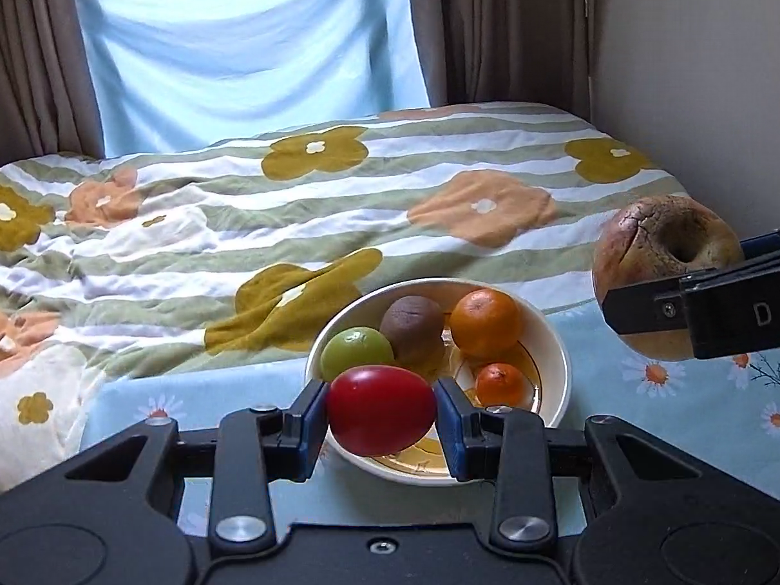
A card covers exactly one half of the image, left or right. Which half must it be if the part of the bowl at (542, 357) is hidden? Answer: right
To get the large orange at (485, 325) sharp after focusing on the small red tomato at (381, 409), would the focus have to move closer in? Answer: no
